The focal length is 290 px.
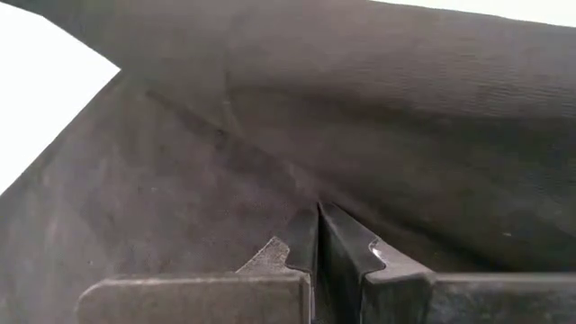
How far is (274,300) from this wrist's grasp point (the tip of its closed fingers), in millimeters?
75

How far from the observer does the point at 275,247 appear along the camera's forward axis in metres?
0.069

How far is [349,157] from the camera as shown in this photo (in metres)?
0.110

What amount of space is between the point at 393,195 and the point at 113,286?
3.50 inches

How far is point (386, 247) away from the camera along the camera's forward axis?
6.9 centimetres

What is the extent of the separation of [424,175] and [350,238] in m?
0.042

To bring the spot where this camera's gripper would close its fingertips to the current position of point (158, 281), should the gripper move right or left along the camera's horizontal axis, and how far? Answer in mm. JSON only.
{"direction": "left", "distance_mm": 26}

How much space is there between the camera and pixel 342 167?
111mm

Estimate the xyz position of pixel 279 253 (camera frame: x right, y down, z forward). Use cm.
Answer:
(-0.3, 2.1, 6.6)

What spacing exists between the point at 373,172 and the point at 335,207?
20mm

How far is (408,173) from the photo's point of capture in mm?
101

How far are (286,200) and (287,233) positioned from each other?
0.043 metres

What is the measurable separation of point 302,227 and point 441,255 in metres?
0.054

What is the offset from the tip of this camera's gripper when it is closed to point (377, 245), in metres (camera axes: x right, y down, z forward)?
(0.011, 0.001, -0.039)

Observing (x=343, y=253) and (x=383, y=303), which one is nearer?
(x=383, y=303)

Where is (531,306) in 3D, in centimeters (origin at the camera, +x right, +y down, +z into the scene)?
(3.0, 1.8, 3.6)

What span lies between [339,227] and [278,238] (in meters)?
0.018

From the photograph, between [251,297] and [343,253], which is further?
[343,253]

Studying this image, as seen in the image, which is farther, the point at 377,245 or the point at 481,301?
the point at 377,245

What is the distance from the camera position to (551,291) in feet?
0.116

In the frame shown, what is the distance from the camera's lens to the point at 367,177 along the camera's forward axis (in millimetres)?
106

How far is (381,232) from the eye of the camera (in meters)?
0.106

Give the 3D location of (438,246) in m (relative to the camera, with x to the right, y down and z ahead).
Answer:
(0.051, 0.029, 0.100)

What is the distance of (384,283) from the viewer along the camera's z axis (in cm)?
4.9
